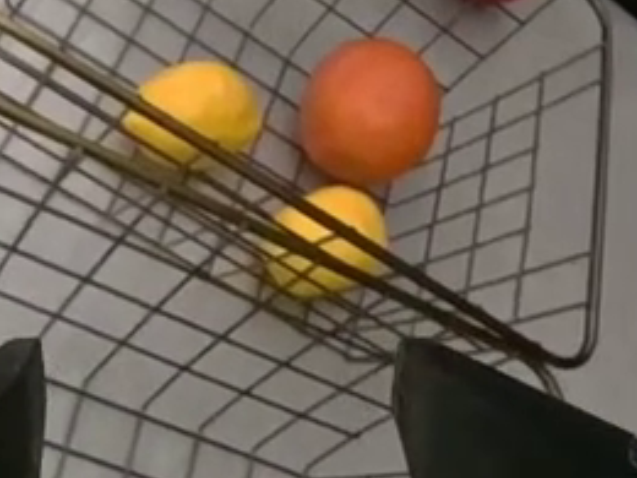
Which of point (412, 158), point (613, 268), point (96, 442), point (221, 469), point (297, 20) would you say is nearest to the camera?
point (96, 442)

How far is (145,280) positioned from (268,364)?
0.073 m

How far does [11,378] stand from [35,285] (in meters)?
0.261

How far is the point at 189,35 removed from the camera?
433 millimetres

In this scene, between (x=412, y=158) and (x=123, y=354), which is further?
(x=412, y=158)

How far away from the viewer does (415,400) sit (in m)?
0.104

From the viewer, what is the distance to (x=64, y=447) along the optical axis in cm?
31.4

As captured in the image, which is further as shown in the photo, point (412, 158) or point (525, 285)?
point (525, 285)

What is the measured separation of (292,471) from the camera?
1.233 ft

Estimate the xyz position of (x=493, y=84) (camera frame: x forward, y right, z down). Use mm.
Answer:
(585, 116, -106)

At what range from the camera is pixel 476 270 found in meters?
0.501

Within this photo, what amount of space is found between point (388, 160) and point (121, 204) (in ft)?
0.455

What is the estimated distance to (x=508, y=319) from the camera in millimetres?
504

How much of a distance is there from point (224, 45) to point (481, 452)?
0.388 meters

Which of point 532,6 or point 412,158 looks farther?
point 532,6

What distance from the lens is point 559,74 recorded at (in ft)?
2.104

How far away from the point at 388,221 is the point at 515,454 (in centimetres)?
39.2

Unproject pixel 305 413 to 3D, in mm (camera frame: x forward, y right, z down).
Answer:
(389, -8, 84)

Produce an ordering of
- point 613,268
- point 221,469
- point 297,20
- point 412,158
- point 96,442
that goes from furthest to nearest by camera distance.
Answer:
1. point 613,268
2. point 297,20
3. point 412,158
4. point 221,469
5. point 96,442

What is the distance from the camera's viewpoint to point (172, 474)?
0.340 m

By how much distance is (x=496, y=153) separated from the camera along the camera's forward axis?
555 millimetres

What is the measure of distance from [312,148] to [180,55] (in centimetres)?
8.8

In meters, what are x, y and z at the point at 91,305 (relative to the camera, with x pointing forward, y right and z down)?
(0.344, -0.101, 0.030)
